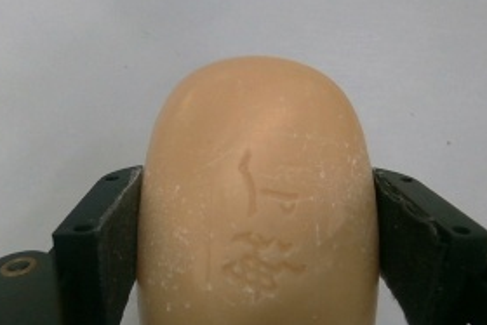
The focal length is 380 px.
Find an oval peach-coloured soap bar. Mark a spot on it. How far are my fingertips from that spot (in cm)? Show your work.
Where the fingertips would meet: pixel (248, 187), depth: about 10.8 cm
Oval peach-coloured soap bar: pixel (258, 275), depth: about 7.7 cm
Ahead = object depth - fingertip depth = 7.7 - 10.8 = -3.1 cm
Right of the fingertips: about 0.1 cm
Down from the fingertips: about 1.9 cm
Total distance = sqrt(ahead^2 + right^2 + down^2) = sqrt((-3.1)^2 + 0.1^2 + 1.9^2) = 3.6 cm
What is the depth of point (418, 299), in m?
0.08
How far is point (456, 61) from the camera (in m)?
0.17
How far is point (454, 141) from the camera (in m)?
0.17
